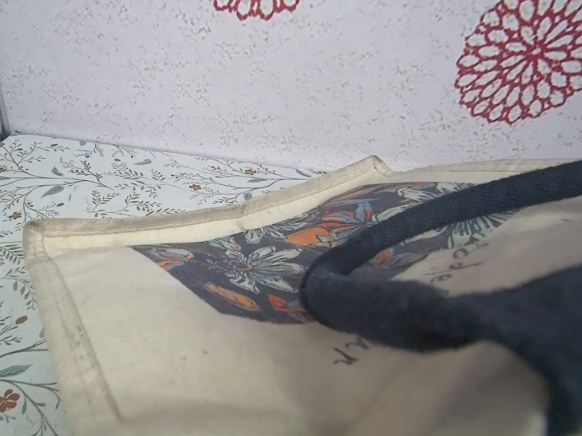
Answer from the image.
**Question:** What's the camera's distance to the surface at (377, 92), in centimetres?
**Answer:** 56.7

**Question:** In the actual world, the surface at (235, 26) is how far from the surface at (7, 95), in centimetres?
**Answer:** 35.6

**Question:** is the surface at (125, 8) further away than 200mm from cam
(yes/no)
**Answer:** Yes

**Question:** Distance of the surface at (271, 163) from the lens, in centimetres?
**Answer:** 59.0

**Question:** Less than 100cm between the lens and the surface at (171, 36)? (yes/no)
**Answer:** Yes

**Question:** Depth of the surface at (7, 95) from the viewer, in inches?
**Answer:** 19.1

